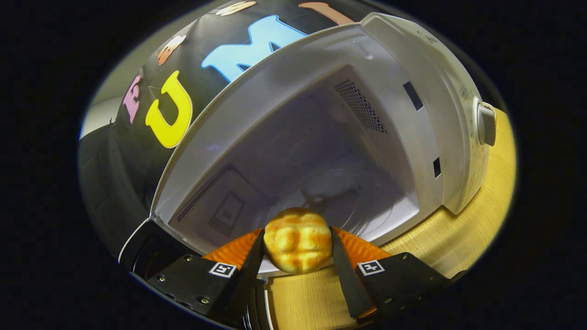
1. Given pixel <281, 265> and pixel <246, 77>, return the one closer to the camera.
Pixel <246, 77>
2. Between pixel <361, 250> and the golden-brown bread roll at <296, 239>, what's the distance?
~51 mm
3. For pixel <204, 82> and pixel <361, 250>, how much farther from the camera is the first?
~252 mm
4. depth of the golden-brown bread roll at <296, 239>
~107 mm
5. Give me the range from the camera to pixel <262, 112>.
~83 mm
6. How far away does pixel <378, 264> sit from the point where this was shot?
~60 mm
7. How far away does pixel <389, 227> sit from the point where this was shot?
~134 mm
